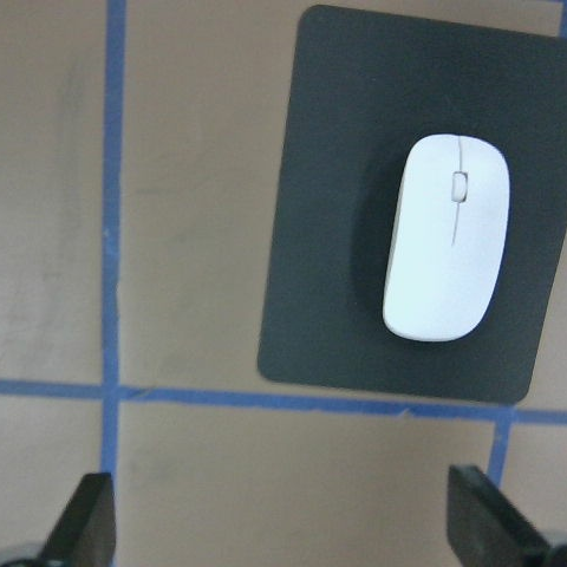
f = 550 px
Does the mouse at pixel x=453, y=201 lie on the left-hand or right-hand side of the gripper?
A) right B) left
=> A
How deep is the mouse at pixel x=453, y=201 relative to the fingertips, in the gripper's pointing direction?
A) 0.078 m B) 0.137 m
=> B
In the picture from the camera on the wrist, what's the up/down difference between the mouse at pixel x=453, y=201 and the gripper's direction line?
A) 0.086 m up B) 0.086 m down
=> A
